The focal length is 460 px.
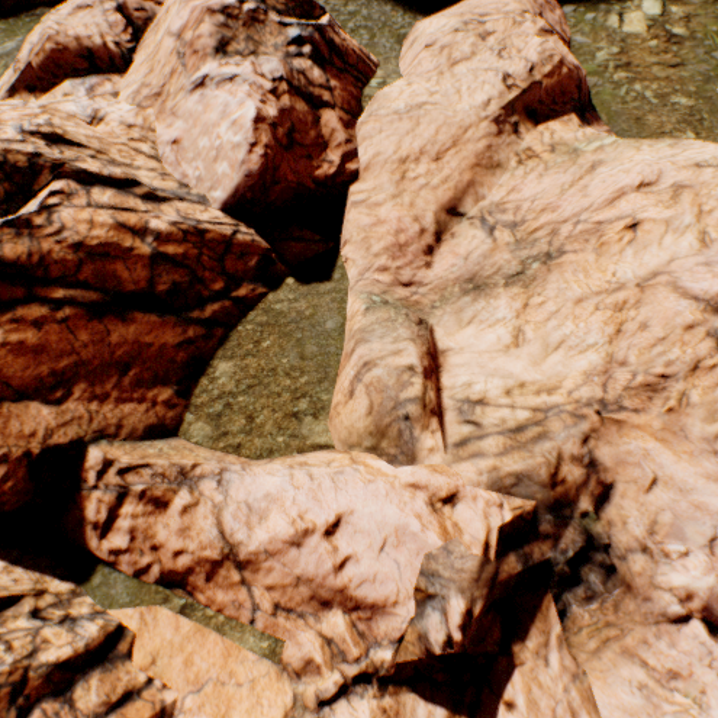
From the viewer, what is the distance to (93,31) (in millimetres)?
24166

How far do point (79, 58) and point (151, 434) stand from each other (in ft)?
70.6

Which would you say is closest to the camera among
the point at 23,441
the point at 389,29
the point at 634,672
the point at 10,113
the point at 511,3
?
the point at 634,672

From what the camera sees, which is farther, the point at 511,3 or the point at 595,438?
the point at 511,3

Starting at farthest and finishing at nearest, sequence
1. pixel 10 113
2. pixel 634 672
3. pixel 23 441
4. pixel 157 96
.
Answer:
1. pixel 157 96
2. pixel 10 113
3. pixel 23 441
4. pixel 634 672

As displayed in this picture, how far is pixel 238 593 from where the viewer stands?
47.8 feet

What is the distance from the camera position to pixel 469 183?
66.1 feet

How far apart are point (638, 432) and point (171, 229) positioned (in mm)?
17464

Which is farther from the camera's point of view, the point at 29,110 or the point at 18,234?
the point at 29,110

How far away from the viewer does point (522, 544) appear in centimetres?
1360

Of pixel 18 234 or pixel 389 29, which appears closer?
pixel 18 234

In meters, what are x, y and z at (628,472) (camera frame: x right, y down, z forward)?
(8.01, 3.29, 13.97)

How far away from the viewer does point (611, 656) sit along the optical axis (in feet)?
43.4

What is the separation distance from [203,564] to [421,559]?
6.64 meters

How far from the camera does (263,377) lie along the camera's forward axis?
17.8 meters

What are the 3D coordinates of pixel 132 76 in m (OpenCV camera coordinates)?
(-12.20, -15.33, 24.03)

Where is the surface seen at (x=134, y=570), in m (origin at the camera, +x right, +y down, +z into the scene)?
(-6.95, 6.48, 15.12)

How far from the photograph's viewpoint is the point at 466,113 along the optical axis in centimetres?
2098

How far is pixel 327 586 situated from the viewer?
45.5 ft

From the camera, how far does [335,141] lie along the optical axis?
20961mm

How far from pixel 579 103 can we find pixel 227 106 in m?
17.3

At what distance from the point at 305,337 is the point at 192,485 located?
6.65 m

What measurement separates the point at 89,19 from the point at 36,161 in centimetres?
1487
